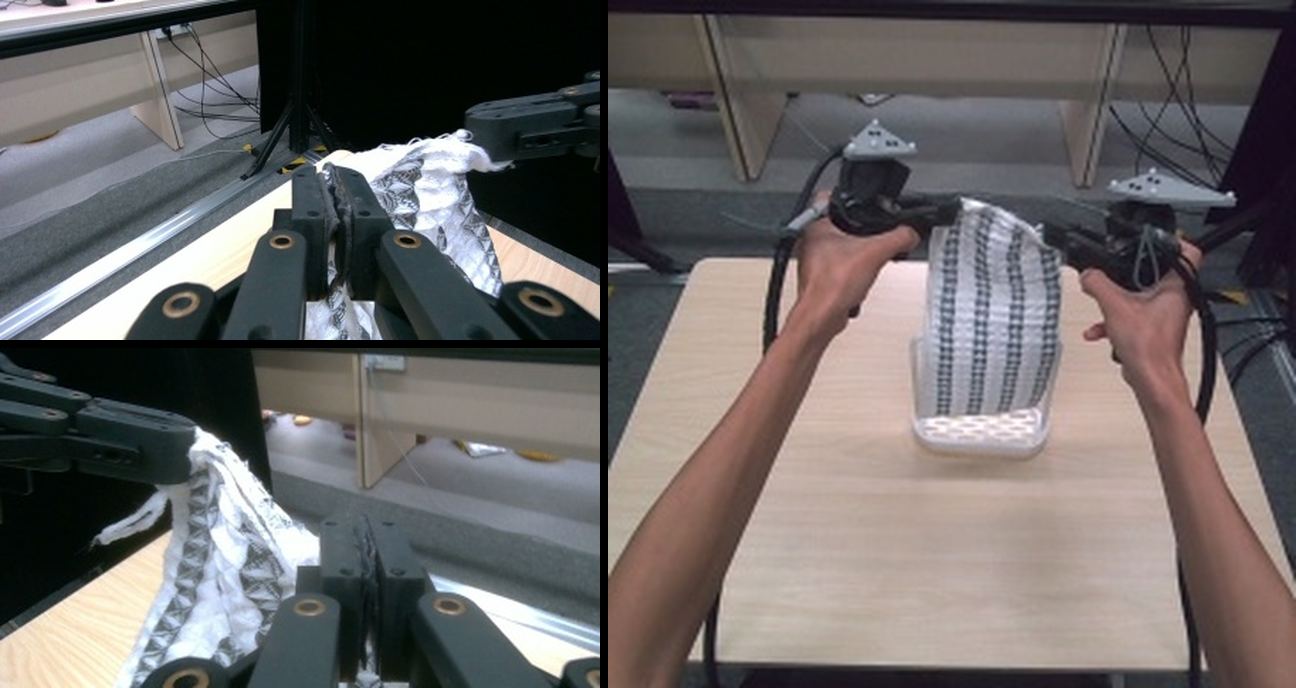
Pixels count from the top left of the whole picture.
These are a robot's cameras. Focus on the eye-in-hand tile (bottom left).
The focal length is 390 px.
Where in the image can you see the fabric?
(218,563)

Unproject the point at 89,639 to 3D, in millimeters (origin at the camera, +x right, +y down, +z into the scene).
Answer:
(-260, 150, 488)

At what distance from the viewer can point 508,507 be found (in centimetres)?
158.8

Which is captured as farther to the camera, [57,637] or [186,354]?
[186,354]

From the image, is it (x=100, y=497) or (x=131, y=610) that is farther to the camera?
(x=100, y=497)

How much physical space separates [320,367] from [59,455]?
1635 millimetres

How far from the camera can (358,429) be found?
1678mm

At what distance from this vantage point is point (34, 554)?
1.06 meters

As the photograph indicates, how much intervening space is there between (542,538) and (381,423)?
30.71 inches

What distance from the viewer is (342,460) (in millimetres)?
2089

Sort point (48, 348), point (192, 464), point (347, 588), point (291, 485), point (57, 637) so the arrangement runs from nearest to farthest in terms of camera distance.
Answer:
point (347, 588)
point (192, 464)
point (57, 637)
point (48, 348)
point (291, 485)

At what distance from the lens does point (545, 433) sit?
1.26m

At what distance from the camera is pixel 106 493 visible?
4.006 feet

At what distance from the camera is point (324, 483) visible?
1911mm

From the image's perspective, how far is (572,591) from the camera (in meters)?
1.20

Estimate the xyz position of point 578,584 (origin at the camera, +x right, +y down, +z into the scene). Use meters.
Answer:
(0.918, 0.219, 1.217)

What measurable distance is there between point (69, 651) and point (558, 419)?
1.43 meters

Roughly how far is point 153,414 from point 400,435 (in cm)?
183.8
